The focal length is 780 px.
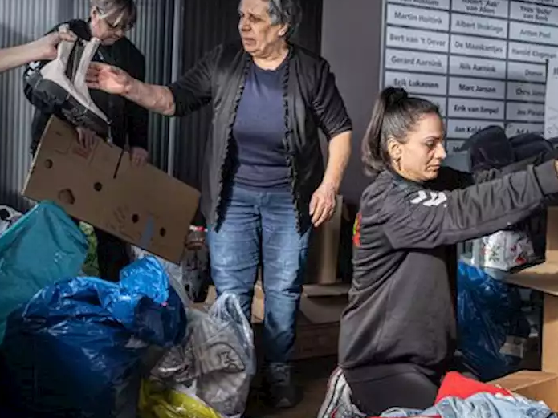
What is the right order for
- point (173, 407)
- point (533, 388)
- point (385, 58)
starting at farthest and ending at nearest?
point (385, 58) → point (173, 407) → point (533, 388)

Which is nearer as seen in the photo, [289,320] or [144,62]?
[289,320]

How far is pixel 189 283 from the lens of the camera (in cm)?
297

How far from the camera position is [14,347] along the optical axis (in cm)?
177

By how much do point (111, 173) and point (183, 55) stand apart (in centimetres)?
153

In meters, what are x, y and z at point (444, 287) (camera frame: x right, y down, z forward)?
(0.38, 0.18, 1.82)

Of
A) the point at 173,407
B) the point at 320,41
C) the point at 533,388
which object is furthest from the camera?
the point at 320,41

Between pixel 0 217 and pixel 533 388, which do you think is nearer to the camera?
pixel 533 388

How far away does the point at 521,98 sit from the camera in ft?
11.3

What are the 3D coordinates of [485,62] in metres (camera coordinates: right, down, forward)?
(0.87, -0.62, 3.30)

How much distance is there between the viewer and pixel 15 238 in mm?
2071

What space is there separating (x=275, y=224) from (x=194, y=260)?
2.47 feet

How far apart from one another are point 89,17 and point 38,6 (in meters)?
0.61

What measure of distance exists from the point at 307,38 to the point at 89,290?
2.65 metres

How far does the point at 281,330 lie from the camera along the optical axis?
7.87 ft

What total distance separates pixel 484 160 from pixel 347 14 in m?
0.97

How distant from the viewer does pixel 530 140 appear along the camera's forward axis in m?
2.71

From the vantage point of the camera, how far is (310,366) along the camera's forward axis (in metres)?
2.85

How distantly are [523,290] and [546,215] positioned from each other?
0.42 m

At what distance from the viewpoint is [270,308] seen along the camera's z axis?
2.40 metres

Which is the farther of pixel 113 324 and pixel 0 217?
pixel 0 217

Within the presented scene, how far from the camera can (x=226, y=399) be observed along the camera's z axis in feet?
7.01

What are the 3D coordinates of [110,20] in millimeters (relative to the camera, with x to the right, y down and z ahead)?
(-581, -650, 2617)
